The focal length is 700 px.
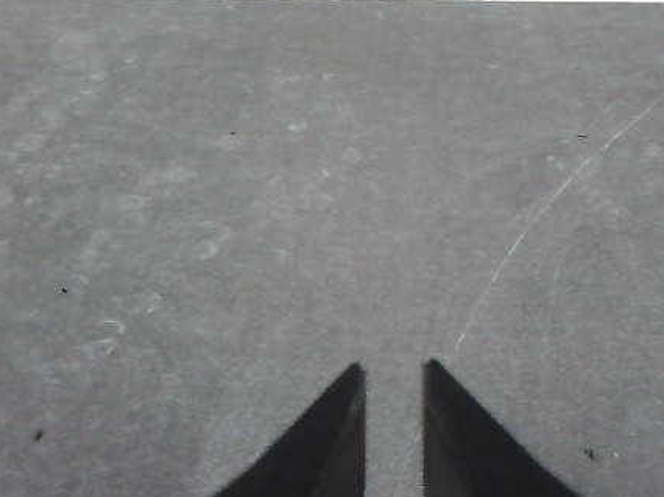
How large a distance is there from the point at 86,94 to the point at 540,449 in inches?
15.47

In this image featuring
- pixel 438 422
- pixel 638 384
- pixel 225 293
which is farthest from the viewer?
pixel 225 293

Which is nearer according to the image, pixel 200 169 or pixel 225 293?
pixel 225 293

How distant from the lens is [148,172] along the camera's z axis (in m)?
0.41

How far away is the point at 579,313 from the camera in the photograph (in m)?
0.31

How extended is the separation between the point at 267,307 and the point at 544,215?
159 mm

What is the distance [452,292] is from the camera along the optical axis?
0.32 meters

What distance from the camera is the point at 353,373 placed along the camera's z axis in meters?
0.12

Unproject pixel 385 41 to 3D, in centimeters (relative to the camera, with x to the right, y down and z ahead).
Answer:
(4.5, -17.6, 58.7)

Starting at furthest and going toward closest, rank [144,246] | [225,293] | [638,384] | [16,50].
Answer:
[16,50]
[144,246]
[225,293]
[638,384]

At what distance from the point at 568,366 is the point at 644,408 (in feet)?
0.11

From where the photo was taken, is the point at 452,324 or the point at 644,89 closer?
the point at 452,324

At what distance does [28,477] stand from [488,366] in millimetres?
170

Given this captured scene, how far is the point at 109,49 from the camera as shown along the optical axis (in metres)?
0.57

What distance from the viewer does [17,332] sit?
30.7cm

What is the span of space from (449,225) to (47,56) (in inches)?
14.46

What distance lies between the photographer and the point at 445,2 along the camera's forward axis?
0.67 meters

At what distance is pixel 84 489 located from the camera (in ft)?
0.80

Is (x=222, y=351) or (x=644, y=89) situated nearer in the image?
(x=222, y=351)

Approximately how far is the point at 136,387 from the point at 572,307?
0.19 metres

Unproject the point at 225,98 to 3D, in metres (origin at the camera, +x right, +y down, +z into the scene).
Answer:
(-0.074, -0.105, 0.495)

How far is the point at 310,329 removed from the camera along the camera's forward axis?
0.30 m

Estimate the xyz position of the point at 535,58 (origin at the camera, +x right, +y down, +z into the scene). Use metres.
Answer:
(0.164, -0.154, 0.553)
